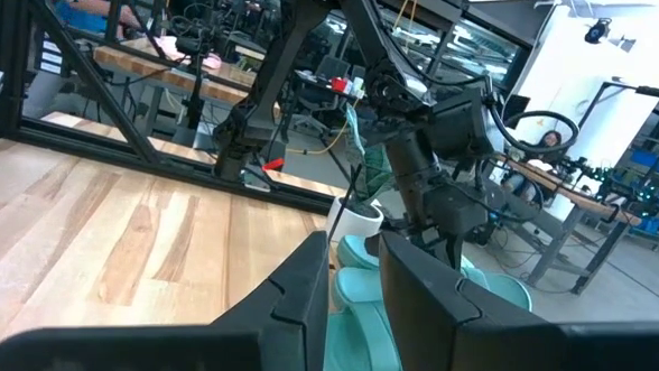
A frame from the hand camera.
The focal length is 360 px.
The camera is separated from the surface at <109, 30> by 5.1 ft.
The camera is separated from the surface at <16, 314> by 1.1 ft.
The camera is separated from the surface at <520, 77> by 17.4 ft.
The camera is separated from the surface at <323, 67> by 14.8 ft.
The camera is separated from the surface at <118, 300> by 1.2 ft.
